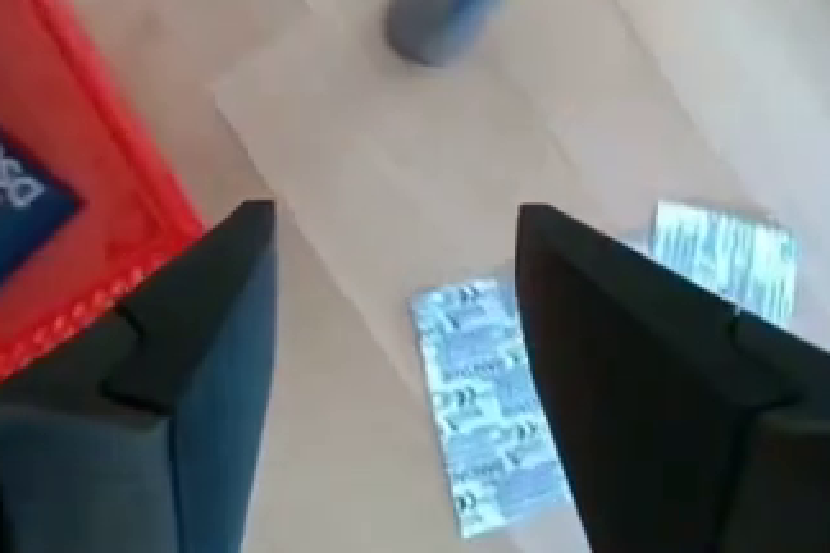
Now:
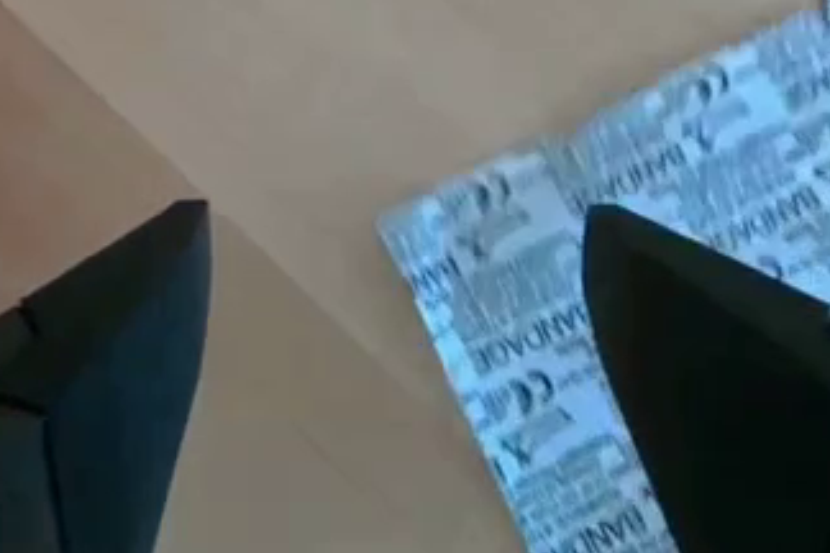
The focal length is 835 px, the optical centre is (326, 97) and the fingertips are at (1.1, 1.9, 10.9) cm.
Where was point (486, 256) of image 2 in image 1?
[459, 326]
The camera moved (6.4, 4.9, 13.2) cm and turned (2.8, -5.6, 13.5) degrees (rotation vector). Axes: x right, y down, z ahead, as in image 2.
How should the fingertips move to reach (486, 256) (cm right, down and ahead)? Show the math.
Match in image 1: (459, 326)
Lens distortion: small
Without the rotation = (459, 326) rotated by (-2.8, 5.6, -13.5) degrees = (603, 327)
Parallax in x = 603 - 486 = 117 px
Pixels from centre = 603 - 326 = 277 px
Depth = (focal length * move right - pixels from centre * move ahead) / parallax = (835 * 6.4 - 277 * 13.2) / 117 = (5344 - 3656.4) / 117 = 1687.6 / 117 = 14.4 cm
Right of the camera = (x - centre x) * depth / focal length = (486 - 326) * 14.4 / 835 = 2.8 cm
Down from the camera = (y - centre y) * depth / focal length = (256 - 97) * 14.4 / 835 = 2.7 cm
Offset = (right, down, depth) - fingertips = (2.8, 2.7, 14.4) - (1.1, 1.9, 10.9) = (1.7, 0.8, 3.5) cm
If I closed now, would that point be between the fingertips? no
